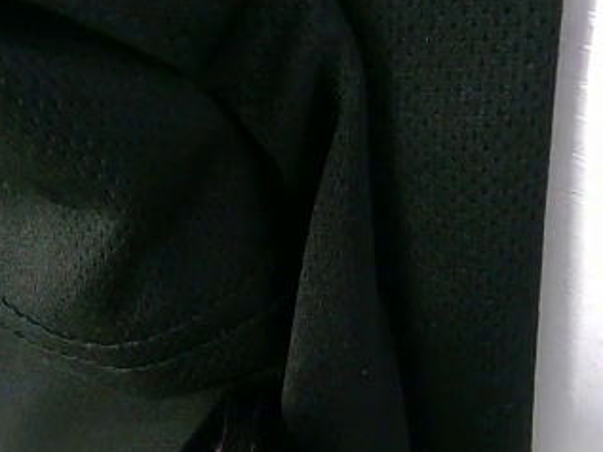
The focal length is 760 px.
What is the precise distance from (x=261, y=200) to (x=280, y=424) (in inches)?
1.56

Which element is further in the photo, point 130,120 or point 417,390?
point 417,390

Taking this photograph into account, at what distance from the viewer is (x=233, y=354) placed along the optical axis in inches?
4.07

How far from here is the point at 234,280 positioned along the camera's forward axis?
3.90 inches

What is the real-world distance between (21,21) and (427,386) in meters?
0.070

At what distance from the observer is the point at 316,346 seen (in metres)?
0.099

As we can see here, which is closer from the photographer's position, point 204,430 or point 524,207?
point 524,207

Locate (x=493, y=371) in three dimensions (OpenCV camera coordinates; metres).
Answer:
(0.026, 0.020, 0.100)

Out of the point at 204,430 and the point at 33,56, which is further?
the point at 204,430

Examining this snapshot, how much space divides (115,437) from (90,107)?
0.089 meters

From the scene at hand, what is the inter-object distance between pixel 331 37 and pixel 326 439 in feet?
0.174

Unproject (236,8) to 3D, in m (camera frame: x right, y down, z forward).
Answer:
(-0.007, -0.024, 0.086)

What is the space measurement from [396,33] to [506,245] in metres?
0.028

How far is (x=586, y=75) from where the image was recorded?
81 mm

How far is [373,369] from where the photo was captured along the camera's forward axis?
0.337 ft

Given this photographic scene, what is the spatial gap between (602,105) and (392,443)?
0.180 feet

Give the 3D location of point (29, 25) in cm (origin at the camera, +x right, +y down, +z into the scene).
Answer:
(-2.9, -2.1, 8.3)

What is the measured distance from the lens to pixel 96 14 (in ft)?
0.264

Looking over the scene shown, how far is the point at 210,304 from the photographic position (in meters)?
0.099

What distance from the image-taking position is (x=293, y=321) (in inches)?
4.15

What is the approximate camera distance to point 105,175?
0.283 feet
